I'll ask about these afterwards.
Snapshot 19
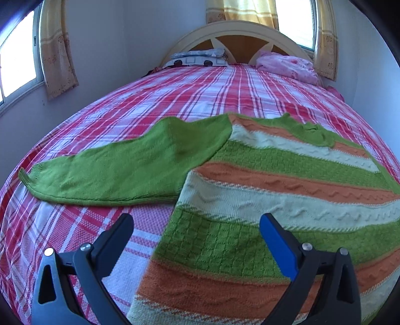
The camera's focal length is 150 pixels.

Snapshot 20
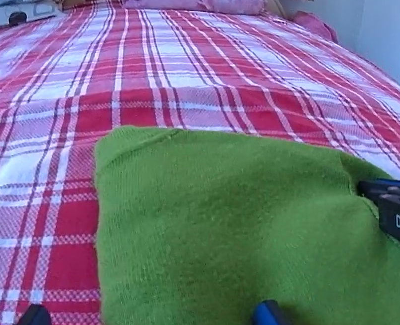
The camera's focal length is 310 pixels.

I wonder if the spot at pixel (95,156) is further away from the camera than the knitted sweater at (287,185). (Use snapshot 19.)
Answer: Yes.
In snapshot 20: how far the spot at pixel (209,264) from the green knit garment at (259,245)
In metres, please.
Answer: 0.028 m.
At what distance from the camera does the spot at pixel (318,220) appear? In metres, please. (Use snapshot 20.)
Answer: 0.148 m.
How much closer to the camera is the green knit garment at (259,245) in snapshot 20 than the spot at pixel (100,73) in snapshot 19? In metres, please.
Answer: 0.998 m.
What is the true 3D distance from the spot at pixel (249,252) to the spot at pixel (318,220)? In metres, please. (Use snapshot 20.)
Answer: 0.044 m.
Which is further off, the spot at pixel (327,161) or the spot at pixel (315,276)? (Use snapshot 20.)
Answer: The spot at pixel (327,161).
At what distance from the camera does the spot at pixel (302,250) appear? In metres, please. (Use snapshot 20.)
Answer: 0.132 m.
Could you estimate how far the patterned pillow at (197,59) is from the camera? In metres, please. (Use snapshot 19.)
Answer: 1.090 m.
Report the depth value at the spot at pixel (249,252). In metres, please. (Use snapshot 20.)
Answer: 0.131 m.
